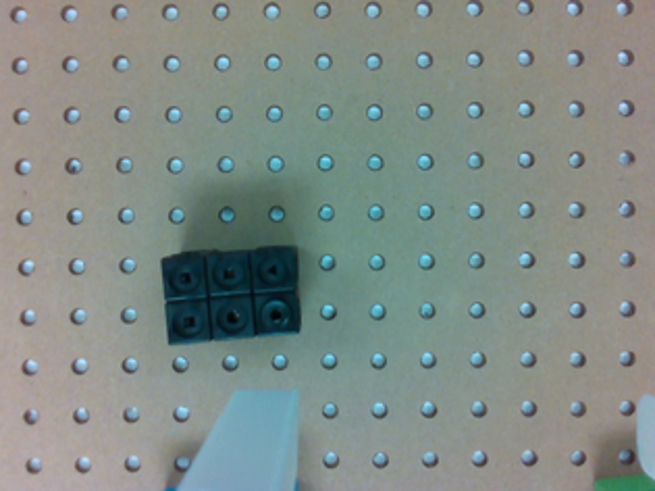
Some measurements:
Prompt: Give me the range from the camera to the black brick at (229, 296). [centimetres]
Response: 29

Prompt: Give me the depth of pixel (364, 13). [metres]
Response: 0.32

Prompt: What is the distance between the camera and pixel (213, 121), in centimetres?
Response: 32

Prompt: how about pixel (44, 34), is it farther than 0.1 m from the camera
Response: Yes.

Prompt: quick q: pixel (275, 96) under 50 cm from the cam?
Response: Yes.

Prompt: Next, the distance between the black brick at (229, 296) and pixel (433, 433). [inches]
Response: 5

